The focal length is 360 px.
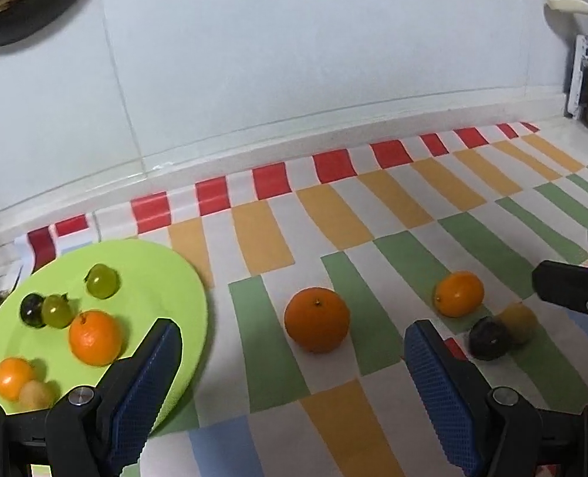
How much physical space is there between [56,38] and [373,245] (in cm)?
35.8

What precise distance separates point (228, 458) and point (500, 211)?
0.32 meters

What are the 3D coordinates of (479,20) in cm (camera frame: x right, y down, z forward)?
(25.5, -29.8, 38.0)

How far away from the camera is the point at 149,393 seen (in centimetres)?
8.4

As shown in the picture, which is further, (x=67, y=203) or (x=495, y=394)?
(x=67, y=203)

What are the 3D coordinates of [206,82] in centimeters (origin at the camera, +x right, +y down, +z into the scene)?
(-8.9, -15.8, 33.4)

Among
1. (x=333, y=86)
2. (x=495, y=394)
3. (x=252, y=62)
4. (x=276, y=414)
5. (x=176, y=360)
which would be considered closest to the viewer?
(x=495, y=394)

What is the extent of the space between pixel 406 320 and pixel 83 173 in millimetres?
347

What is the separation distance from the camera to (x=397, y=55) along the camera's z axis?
0.38 m

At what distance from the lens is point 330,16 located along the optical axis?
33.1cm

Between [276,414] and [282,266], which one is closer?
[276,414]

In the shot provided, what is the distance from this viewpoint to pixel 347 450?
16.9 centimetres

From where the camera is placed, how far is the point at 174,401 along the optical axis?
0.18 meters

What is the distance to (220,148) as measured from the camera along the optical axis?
1.247 feet

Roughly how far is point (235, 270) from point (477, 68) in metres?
0.43

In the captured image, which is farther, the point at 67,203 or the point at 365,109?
the point at 365,109

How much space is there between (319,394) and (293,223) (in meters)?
0.17

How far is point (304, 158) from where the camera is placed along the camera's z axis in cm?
40.0

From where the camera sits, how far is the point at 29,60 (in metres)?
0.25

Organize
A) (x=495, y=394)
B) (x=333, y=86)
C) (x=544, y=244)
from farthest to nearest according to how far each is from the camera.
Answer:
(x=333, y=86) > (x=544, y=244) > (x=495, y=394)

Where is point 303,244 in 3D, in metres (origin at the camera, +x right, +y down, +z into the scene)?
(0.008, 0.005, 0.311)

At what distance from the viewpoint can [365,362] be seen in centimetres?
21.4

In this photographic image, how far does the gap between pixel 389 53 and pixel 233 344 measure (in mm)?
360
